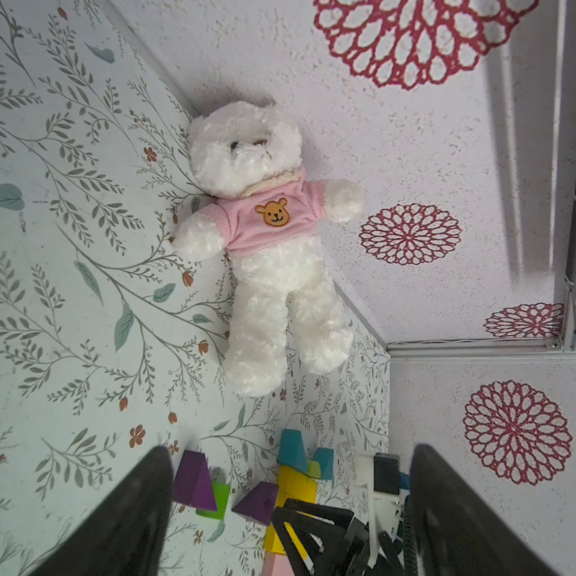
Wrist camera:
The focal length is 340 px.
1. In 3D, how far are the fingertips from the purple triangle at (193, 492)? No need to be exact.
276 mm
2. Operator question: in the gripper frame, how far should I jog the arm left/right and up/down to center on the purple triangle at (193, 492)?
left by 95 mm and down by 225 mm
